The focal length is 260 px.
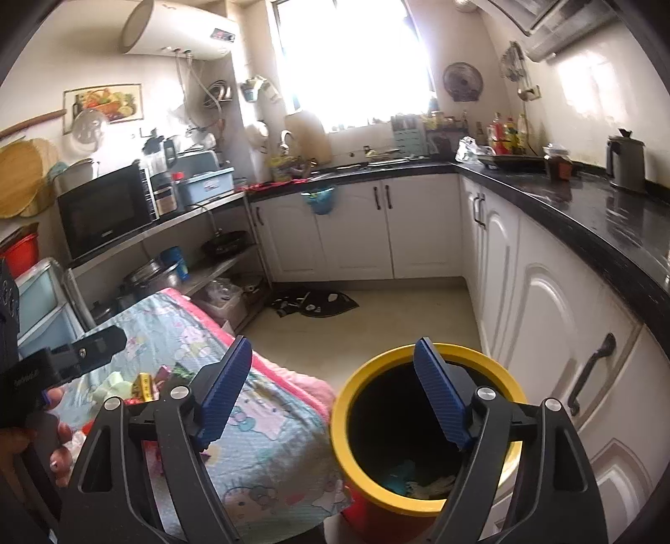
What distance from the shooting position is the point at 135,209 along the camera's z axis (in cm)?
76.1

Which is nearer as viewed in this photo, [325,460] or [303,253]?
[325,460]

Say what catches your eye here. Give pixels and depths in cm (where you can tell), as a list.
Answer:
- microwave (104, 209)
- dark mat (314, 303): 161.2 cm

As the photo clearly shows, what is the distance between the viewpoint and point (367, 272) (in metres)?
1.560

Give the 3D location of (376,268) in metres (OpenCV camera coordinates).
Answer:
(0.261, -0.036, 1.529)

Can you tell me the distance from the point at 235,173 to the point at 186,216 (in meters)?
0.805

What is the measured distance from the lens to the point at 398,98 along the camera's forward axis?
153.2 centimetres

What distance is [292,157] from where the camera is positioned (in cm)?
172.9

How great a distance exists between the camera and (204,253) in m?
1.501

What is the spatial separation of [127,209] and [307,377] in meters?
0.942

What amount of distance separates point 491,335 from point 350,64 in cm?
205.0

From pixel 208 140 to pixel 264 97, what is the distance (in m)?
0.723

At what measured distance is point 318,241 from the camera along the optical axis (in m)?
1.559

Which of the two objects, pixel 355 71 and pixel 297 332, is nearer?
pixel 297 332

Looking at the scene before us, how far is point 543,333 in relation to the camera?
323mm

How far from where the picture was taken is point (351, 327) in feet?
4.446

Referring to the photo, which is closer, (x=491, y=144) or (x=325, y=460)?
(x=325, y=460)

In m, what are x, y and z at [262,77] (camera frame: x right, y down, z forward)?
(-0.595, -1.664, 1.629)
